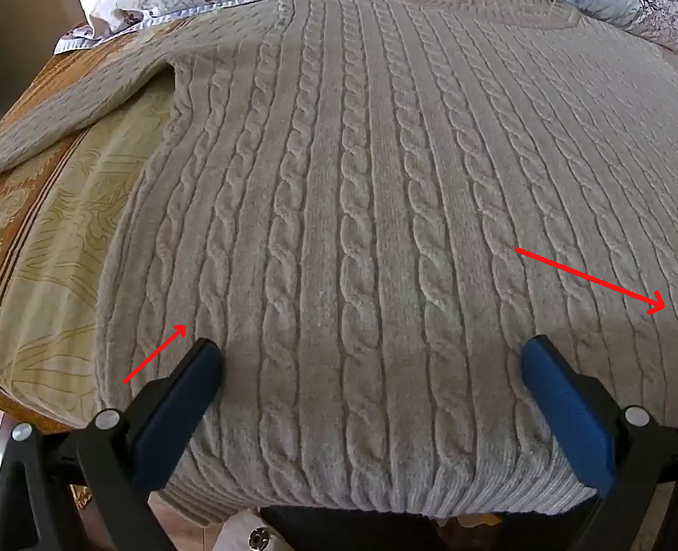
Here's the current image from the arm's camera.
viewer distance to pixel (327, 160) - 15.6 cm
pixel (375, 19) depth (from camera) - 24.3 cm
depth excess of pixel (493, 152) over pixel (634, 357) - 5.3 cm
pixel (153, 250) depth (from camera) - 13.8 cm
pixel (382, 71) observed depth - 19.6 cm
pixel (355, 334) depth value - 11.7 cm
